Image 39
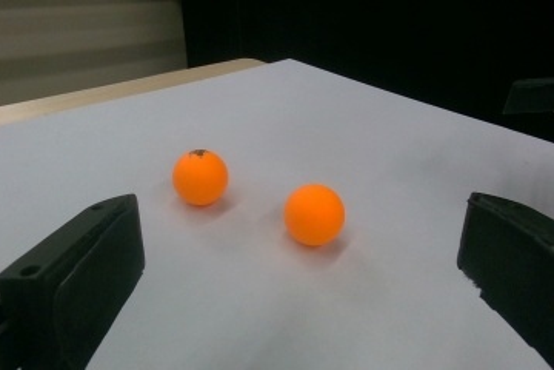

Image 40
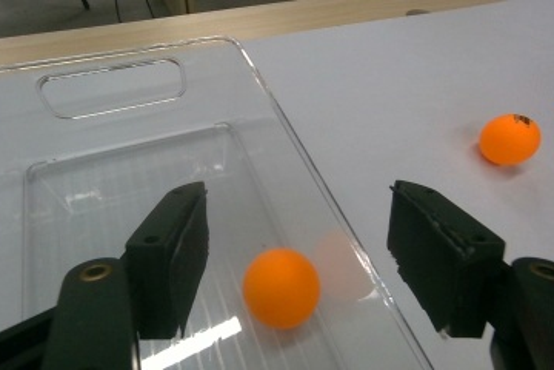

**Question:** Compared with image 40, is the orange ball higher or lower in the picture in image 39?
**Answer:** higher

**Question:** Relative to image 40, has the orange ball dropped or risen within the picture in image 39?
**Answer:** risen

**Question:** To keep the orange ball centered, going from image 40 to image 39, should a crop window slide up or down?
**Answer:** up

